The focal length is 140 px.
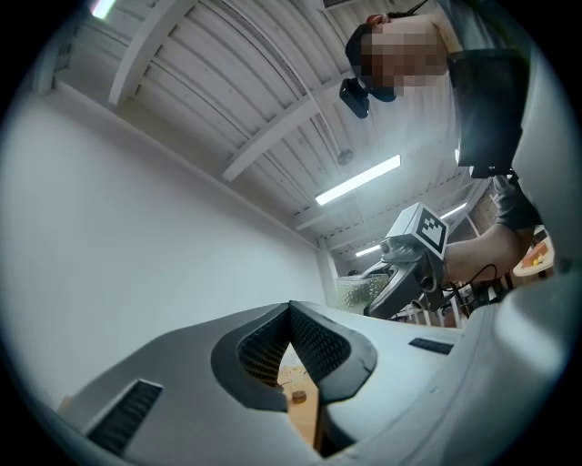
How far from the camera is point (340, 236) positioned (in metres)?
2.998

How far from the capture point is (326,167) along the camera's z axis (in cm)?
160.3

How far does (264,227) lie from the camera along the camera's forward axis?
1.730 metres

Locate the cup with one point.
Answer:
(356, 293)

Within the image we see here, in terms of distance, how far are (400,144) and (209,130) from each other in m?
2.243

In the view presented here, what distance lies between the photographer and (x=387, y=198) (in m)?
2.236

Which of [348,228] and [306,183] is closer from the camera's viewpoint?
[306,183]

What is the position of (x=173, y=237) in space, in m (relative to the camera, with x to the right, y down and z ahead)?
(-0.890, 0.062, 0.841)

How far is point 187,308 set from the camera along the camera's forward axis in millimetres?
735

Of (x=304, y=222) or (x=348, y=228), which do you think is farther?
(x=348, y=228)

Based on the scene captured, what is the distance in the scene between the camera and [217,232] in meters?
1.167

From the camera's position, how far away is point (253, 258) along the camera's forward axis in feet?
4.585

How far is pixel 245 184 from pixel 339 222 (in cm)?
196.0

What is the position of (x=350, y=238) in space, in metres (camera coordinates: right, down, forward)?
(1.304, 0.220, 2.855)

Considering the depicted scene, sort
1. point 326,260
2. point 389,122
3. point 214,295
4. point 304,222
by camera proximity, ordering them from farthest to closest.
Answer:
point 326,260 → point 304,222 → point 389,122 → point 214,295

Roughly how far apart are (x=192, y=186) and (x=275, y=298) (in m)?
1.427

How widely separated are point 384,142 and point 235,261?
2149 millimetres

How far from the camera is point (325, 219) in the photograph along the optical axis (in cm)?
255.2
